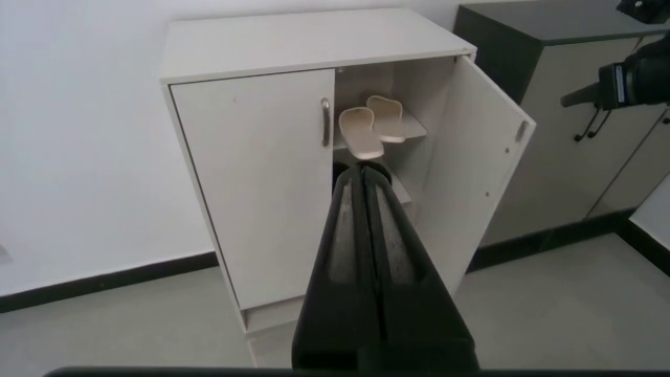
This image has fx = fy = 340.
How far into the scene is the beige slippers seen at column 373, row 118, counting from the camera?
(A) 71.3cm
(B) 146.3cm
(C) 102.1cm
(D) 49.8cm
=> A
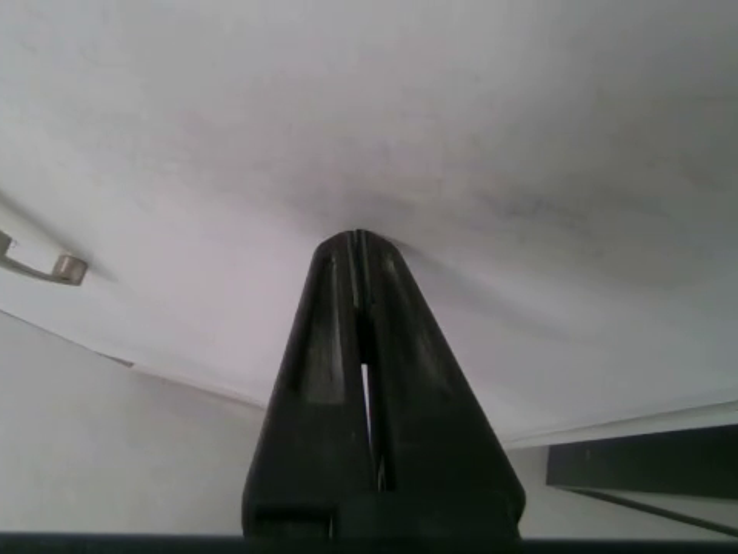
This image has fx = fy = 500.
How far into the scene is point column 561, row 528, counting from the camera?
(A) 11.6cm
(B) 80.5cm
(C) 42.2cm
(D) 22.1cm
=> B
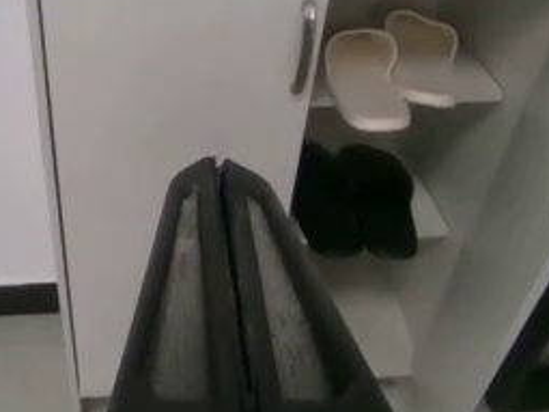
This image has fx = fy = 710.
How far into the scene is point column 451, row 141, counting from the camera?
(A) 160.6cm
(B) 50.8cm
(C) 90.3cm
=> C
